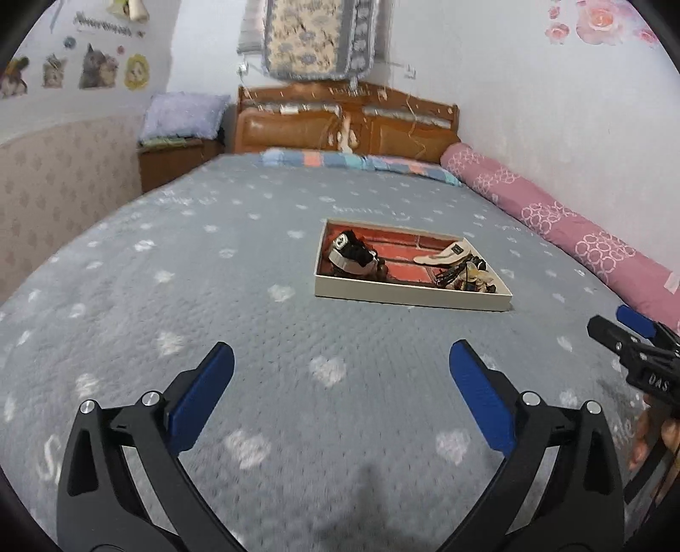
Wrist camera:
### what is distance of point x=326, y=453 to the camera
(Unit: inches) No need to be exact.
7 inches.

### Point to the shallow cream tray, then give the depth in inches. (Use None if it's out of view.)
x=407, y=294, 14 inches

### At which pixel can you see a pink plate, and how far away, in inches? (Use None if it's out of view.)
None

